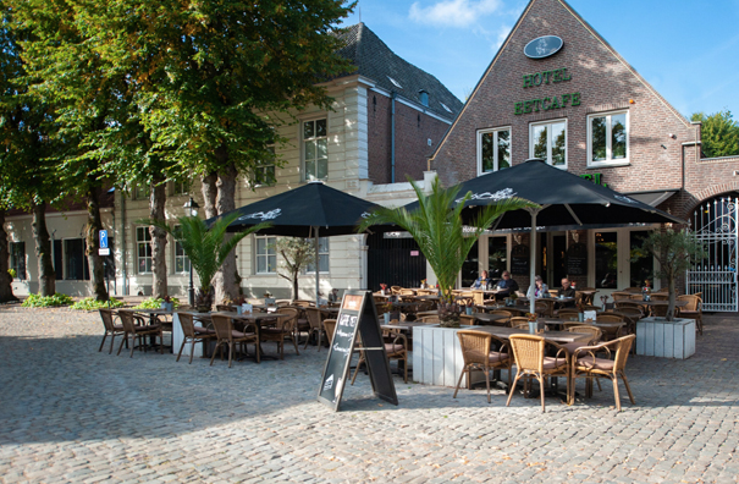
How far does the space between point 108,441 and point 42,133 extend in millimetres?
19479

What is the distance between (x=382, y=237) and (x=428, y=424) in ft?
46.1

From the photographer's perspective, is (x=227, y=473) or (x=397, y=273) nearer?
(x=227, y=473)

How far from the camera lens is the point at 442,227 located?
7497 mm

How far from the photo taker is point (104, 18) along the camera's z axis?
1445 centimetres

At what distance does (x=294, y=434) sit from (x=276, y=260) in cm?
1667

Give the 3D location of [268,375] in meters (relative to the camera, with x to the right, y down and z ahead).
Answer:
(-1.48, 1.95, 8.12)

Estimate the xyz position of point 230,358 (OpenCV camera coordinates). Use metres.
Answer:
(-2.19, 1.84, 8.74)

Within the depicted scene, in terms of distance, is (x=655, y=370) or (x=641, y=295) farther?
(x=641, y=295)

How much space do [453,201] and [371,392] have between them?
2.88 m

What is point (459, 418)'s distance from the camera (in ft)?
19.1

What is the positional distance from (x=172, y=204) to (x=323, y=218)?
17.1m

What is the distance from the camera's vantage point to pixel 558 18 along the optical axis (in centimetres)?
1683

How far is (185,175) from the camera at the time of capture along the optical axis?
17011 millimetres

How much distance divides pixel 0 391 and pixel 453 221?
642 centimetres

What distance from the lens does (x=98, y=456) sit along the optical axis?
15.7 feet

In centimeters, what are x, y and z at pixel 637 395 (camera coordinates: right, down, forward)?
(322, 185, 673)

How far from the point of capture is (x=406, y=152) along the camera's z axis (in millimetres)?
22211

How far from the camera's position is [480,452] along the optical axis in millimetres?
4798

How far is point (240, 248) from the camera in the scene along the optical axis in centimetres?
2255

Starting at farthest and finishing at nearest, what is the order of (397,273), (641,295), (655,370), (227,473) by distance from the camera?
(397,273), (641,295), (655,370), (227,473)

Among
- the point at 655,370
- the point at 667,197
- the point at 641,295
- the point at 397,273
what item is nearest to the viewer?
the point at 655,370

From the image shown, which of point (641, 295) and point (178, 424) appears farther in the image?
point (641, 295)
